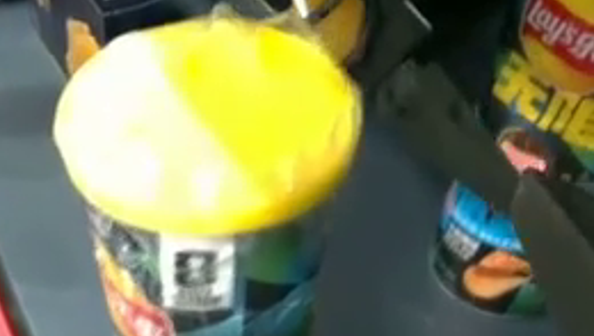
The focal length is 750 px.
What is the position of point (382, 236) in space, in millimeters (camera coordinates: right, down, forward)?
(45, 38, 426)

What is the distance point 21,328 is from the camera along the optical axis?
0.369m

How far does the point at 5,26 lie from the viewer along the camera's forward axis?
0.553m

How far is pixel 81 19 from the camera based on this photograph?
42.3cm

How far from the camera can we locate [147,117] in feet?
0.556

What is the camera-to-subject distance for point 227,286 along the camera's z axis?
0.579 ft

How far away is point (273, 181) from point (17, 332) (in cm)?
26.8

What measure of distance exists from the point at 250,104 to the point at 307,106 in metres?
0.013

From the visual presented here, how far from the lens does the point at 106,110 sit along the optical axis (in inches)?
6.76

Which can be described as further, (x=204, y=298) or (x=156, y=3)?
(x=156, y=3)

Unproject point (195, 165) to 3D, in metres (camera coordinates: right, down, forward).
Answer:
(-0.023, 0.000, 0.161)

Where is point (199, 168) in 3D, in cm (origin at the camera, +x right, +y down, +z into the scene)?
(-2.2, 0.0, 16.1)

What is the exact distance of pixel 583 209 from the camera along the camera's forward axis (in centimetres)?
11.3

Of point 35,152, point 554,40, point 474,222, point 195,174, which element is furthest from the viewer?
point 35,152

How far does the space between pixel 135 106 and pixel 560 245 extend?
0.323 feet

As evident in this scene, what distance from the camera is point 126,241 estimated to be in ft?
0.562

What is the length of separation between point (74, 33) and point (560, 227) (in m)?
0.384

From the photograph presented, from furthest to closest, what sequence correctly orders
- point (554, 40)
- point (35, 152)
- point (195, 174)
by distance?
point (35, 152), point (554, 40), point (195, 174)

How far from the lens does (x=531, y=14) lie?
29.9cm

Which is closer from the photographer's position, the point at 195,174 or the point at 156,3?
the point at 195,174

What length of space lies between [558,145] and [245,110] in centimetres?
18.4

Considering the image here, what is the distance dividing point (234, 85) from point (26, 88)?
0.370 metres

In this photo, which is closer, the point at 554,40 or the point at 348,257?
the point at 554,40
